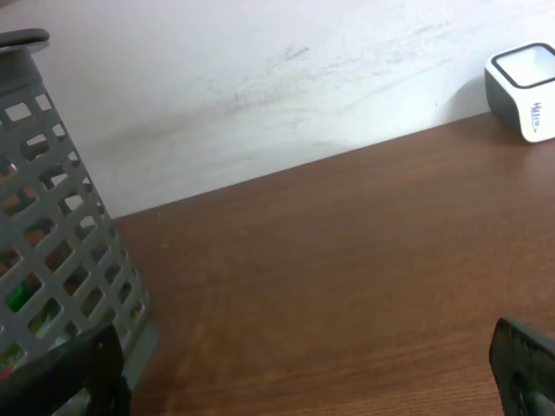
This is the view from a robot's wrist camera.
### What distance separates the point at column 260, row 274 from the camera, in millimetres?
approximately 414 millimetres

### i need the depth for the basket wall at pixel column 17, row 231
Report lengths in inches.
approximately 10.3 inches

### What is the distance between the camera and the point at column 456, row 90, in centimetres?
approximately 54.2 centimetres

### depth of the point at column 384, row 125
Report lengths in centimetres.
approximately 58.3 centimetres

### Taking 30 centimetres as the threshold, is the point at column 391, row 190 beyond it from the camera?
yes

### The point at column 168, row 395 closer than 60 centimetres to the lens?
yes

